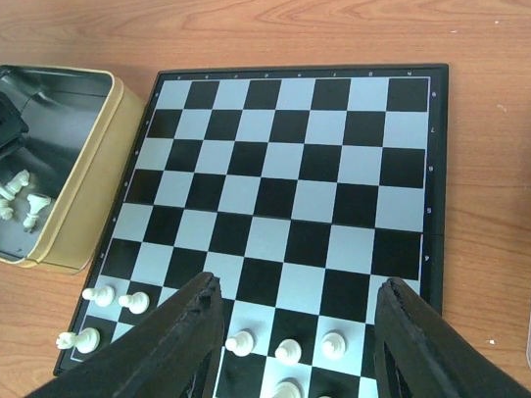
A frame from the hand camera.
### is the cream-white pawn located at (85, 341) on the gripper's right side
nope

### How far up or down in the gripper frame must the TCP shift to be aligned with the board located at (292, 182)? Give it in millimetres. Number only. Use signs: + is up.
-84

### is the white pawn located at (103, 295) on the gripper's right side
nope

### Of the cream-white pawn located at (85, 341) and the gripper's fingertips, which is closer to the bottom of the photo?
the cream-white pawn located at (85, 341)

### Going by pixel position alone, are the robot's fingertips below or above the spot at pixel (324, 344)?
above

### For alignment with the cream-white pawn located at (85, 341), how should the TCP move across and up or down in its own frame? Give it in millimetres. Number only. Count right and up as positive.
-163, -181

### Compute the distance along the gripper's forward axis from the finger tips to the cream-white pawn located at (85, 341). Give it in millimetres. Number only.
119

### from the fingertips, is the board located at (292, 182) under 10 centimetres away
nope

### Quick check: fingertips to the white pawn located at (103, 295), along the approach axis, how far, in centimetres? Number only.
14.6

